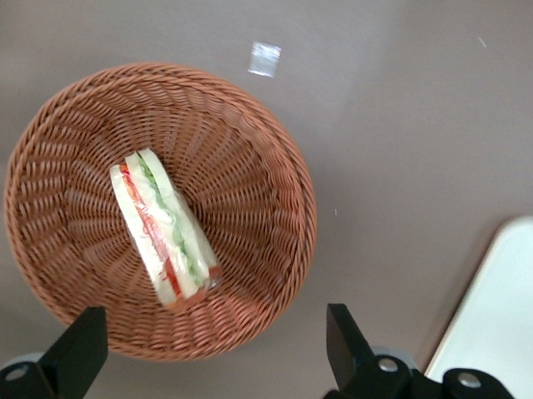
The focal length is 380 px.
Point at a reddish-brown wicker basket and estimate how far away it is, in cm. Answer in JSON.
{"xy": [229, 155], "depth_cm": 38.4}
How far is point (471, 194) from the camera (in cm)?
40.3
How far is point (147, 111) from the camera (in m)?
0.376
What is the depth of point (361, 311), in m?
0.432
